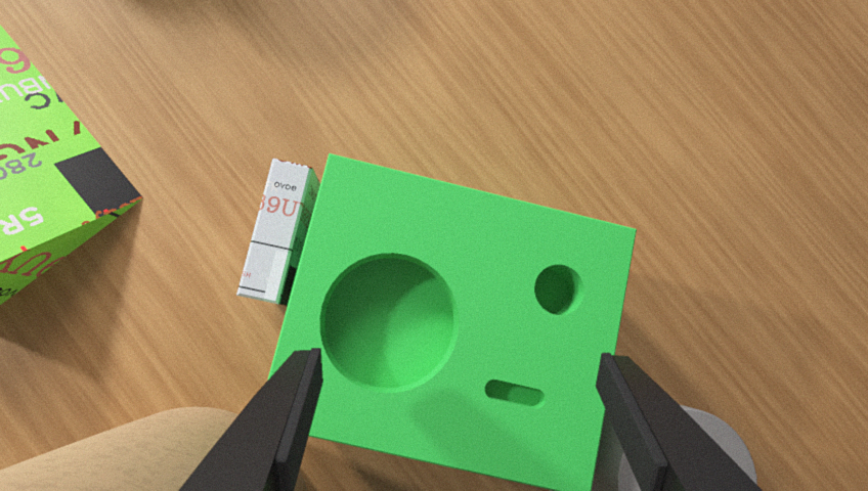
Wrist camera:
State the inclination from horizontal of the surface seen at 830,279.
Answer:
0°.
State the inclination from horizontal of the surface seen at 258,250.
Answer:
0°.
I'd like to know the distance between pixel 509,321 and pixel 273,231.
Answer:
7 cm.
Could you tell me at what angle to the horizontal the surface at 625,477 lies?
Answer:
1°.
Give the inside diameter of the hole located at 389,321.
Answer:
4 cm.
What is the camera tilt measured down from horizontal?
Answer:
81°.
